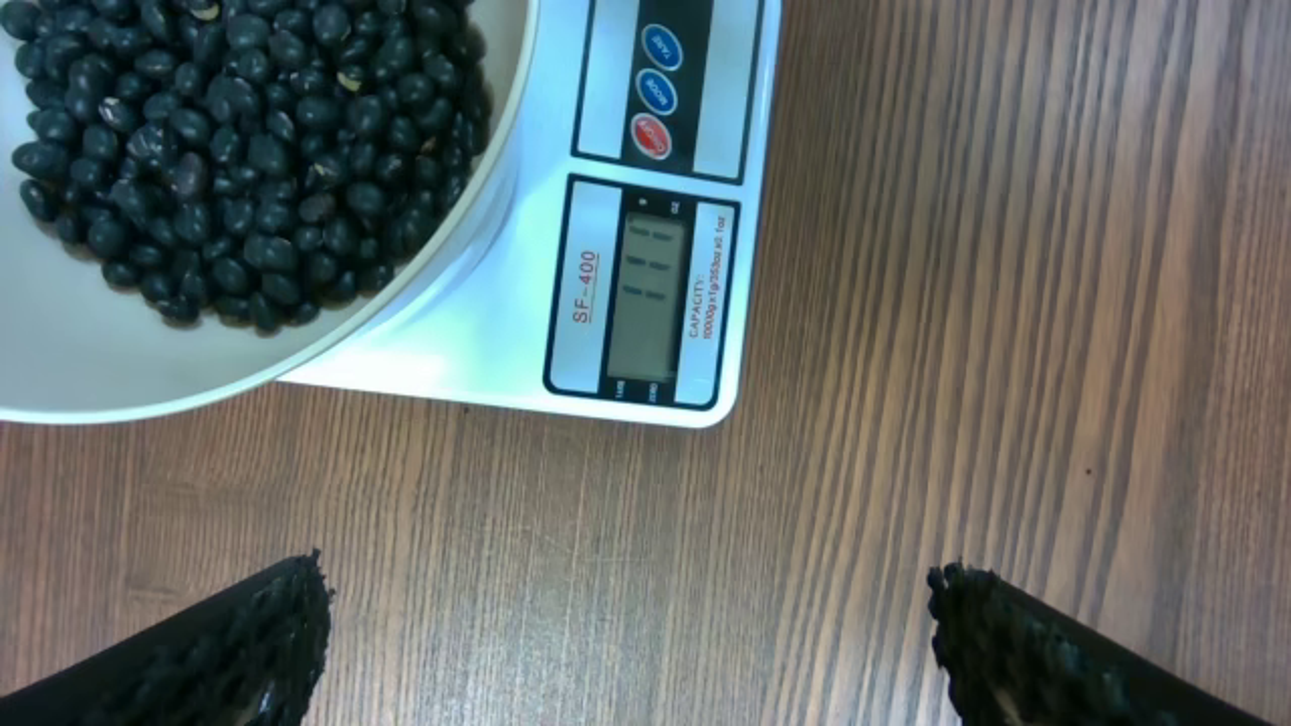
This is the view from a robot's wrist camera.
Compute the position of the display relative to the camera in m. Axis convention: x right, y down, z forward.
(-0.002, -0.008, 0.205)

